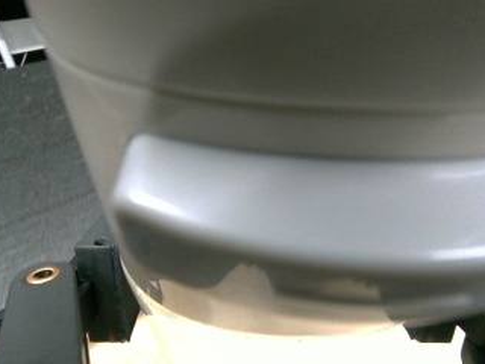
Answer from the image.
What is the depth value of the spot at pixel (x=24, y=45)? 168.1 cm
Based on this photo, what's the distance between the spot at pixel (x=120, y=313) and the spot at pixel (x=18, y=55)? 213.0 cm
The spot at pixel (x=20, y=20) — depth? 161.4 cm
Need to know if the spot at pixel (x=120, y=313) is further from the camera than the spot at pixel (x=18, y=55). No
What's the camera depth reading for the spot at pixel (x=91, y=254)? 7.7 cm
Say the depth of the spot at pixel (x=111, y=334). 8.0 cm
